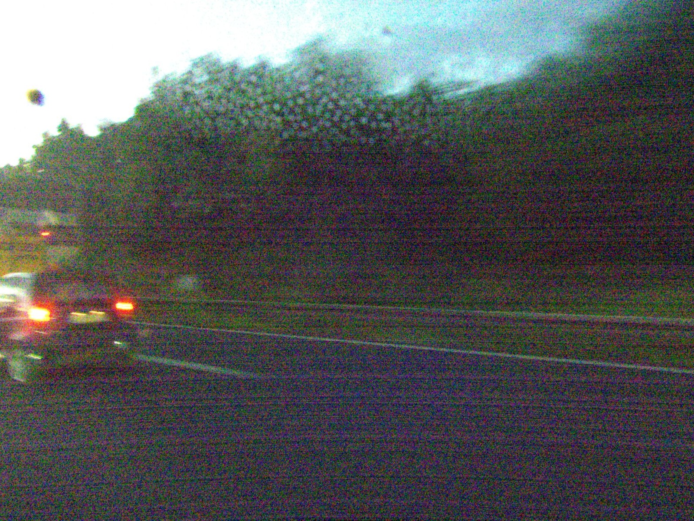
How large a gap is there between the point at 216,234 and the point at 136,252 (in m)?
7.92

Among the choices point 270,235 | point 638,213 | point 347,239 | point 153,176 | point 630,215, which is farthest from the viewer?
point 153,176

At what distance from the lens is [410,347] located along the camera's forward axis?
8.38m

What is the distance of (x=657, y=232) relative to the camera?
11.6 metres

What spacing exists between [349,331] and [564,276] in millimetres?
6593

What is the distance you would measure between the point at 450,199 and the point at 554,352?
9.00m

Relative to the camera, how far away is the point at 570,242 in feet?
41.9

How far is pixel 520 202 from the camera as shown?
45.2 ft

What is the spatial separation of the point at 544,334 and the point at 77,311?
29.5 ft

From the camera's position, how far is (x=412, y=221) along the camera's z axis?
1721cm

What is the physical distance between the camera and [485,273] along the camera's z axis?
13.9 metres

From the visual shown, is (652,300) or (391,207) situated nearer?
(652,300)

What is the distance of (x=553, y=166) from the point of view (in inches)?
510

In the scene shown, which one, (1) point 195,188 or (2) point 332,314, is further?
(1) point 195,188

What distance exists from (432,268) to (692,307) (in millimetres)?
7500

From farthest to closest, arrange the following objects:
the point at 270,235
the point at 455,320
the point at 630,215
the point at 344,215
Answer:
1. the point at 270,235
2. the point at 344,215
3. the point at 630,215
4. the point at 455,320

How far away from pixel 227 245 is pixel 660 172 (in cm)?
2038

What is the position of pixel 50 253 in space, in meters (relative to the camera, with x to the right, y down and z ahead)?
(-10.25, -0.22, 14.99)

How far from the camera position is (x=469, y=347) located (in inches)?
333

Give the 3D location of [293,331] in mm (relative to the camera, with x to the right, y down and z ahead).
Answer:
(-1381, 1765, 10974)

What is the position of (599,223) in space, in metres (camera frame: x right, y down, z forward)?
(7.72, -1.08, 12.86)

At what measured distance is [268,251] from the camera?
21901mm

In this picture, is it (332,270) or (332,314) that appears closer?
(332,314)
